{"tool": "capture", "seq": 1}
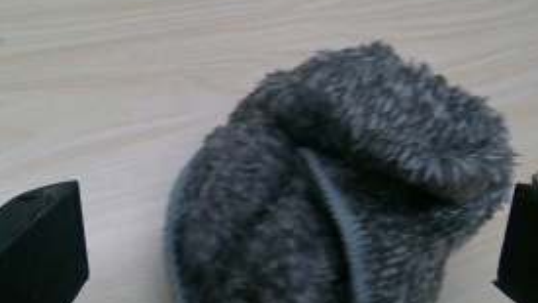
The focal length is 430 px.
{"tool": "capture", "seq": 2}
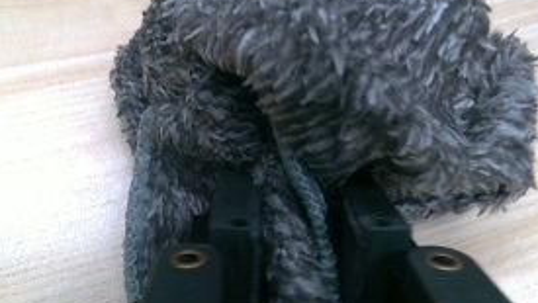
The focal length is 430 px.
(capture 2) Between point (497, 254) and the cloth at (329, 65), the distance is 8.7 cm.
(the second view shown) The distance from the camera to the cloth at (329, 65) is 7.8 cm.
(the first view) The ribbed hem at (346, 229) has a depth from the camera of 10.5 cm.
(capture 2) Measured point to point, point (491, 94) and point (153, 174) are 7.8 cm apart.
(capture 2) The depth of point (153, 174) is 9.8 cm.
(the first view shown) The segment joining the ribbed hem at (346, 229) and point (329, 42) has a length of 17.1 cm.
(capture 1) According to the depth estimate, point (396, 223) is 10.8 cm from the camera.
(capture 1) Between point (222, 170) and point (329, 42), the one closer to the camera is point (222, 170).
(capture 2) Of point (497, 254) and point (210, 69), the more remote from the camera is point (497, 254).
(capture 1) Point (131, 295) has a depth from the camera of 15.4 cm.
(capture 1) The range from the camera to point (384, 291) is 10.4 cm.
